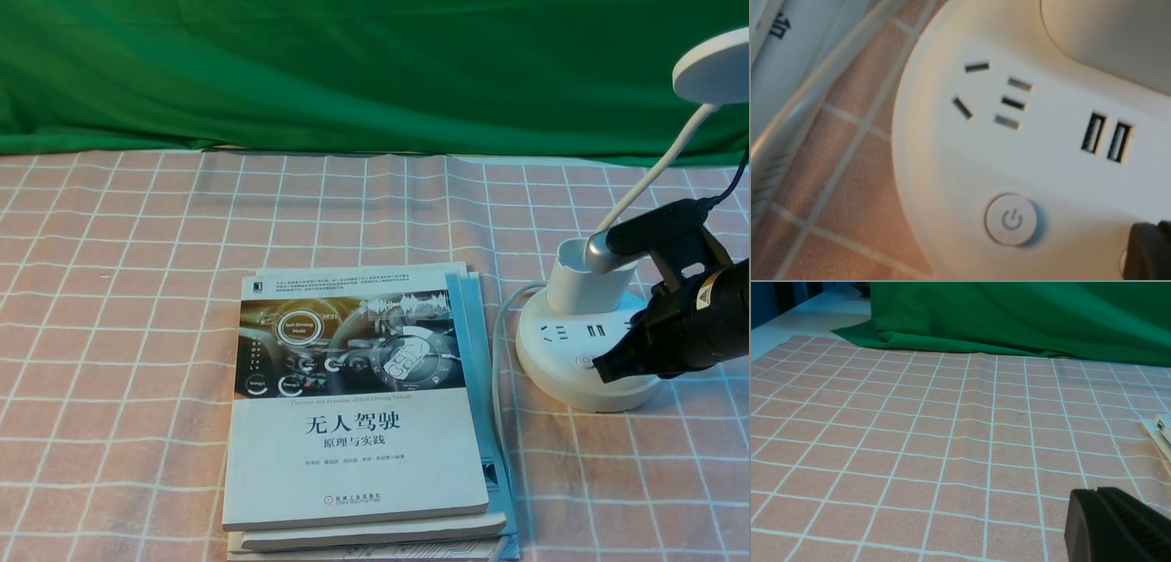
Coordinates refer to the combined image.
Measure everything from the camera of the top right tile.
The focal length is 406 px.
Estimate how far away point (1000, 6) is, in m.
0.123
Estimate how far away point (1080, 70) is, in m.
0.123
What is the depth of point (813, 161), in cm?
13.9
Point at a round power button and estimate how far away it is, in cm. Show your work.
Pixel: (1012, 219)
Edges: (1009, 246), (1013, 193)
Apparent size = √((1013 - 1009)² + (246 - 193)²) = 53 px
Real size ≈ 1.5 cm
Distance from the camera = focal length · real size / apparent size = 406 · 1.5 / 53 = 11.5 cm
